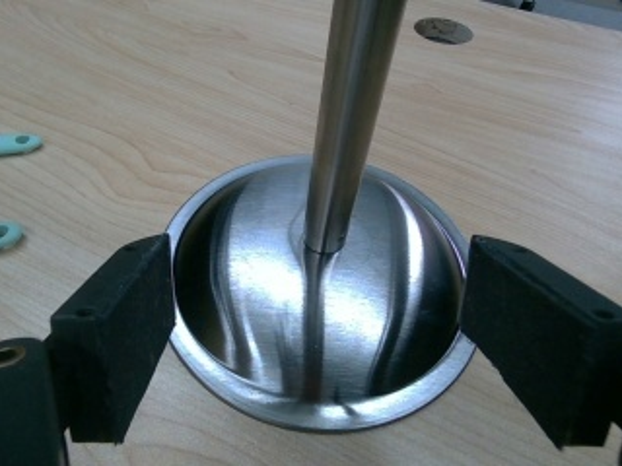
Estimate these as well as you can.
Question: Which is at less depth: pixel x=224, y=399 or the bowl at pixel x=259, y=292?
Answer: Pixel x=224, y=399 is closer.

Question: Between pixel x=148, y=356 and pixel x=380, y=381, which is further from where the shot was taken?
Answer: Pixel x=380, y=381 is farther.

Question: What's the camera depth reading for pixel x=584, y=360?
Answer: Estimated at 7.0 centimeters.

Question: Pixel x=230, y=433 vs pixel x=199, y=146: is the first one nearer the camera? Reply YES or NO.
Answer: YES

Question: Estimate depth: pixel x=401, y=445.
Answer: Roughly 14.9 centimeters from the viewpoint.

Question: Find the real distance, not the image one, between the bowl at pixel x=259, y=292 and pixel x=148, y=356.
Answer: The distance is about 9.3 centimeters.

